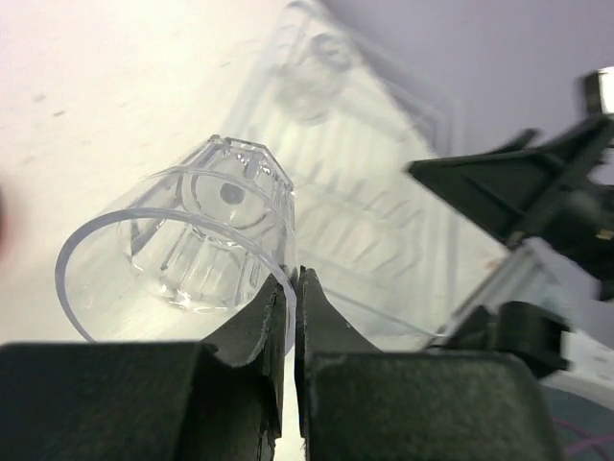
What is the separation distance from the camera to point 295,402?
0.165ft

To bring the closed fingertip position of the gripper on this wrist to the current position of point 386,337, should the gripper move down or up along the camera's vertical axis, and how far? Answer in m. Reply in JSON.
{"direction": "down", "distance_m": 0.114}

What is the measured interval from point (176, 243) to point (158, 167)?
0.830 ft

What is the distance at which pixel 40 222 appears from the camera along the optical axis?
38.0cm

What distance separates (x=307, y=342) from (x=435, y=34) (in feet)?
2.378

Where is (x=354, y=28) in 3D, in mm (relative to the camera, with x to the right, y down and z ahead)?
(86, -425, 770)

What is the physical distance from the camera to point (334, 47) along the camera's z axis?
1.718 feet

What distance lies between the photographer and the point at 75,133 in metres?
0.431

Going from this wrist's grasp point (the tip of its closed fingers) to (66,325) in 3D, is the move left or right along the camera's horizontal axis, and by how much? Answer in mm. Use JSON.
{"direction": "left", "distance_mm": 228}

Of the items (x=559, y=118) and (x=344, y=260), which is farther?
(x=559, y=118)

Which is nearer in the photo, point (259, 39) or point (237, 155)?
point (237, 155)

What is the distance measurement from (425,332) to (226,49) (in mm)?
523

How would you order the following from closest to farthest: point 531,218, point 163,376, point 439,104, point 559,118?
point 163,376 → point 531,218 → point 559,118 → point 439,104

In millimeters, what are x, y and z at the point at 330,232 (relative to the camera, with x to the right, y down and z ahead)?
(24, -1, 527)

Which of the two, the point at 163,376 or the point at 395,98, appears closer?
the point at 163,376

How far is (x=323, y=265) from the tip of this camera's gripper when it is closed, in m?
0.354

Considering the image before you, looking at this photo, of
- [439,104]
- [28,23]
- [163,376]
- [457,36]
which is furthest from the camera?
[439,104]

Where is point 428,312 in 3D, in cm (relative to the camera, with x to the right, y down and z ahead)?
(16.7, 11.5, 54.1)

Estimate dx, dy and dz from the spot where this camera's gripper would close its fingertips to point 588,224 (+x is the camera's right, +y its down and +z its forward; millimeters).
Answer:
(208, -31, 119)

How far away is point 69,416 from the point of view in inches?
1.19

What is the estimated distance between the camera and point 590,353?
1.343 ft

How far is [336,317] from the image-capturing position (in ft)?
0.311

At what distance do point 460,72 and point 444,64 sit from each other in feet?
0.111

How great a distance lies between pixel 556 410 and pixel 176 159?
64.8 cm

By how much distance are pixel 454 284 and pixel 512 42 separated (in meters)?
0.388

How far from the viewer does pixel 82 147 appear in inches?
16.89

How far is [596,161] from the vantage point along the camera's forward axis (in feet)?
0.740
